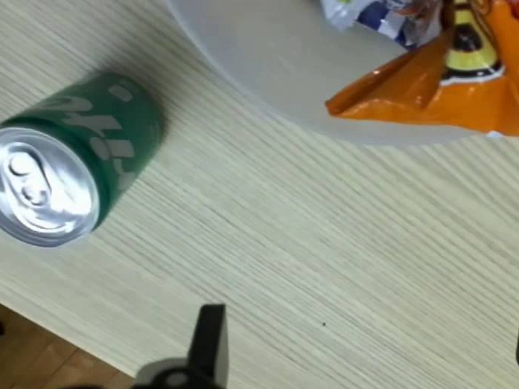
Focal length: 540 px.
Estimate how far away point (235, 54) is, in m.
0.226
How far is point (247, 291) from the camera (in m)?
0.370
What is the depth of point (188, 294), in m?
0.375
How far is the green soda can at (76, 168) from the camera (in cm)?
22.6
